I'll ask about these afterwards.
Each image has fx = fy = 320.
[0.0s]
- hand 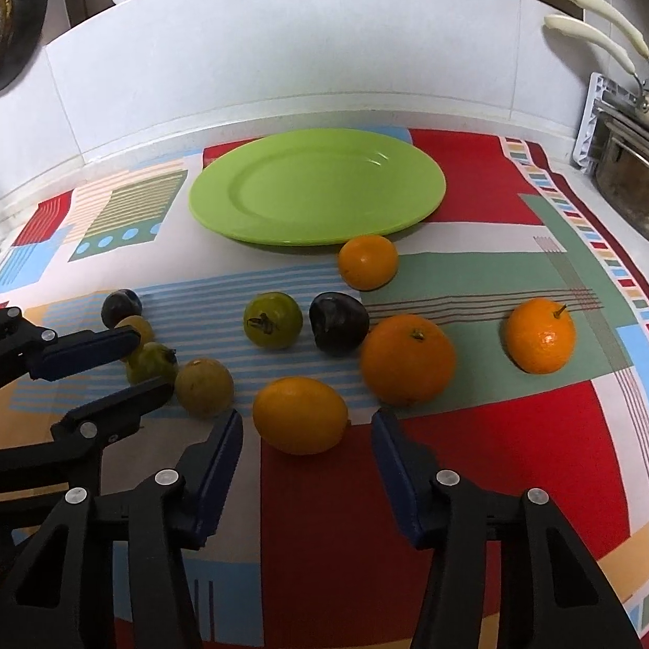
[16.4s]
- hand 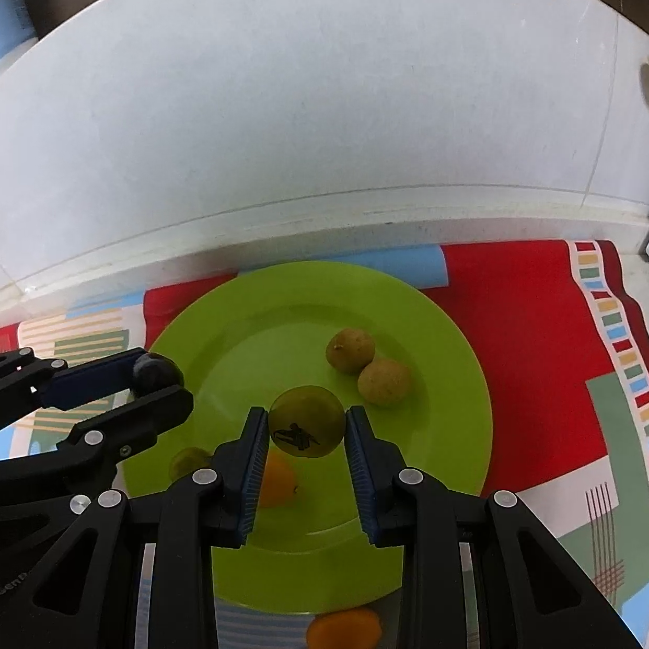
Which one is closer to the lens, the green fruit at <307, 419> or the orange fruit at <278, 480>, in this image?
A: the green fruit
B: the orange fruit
A: the green fruit

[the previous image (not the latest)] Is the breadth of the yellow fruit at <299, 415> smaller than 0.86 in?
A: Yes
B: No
B: No

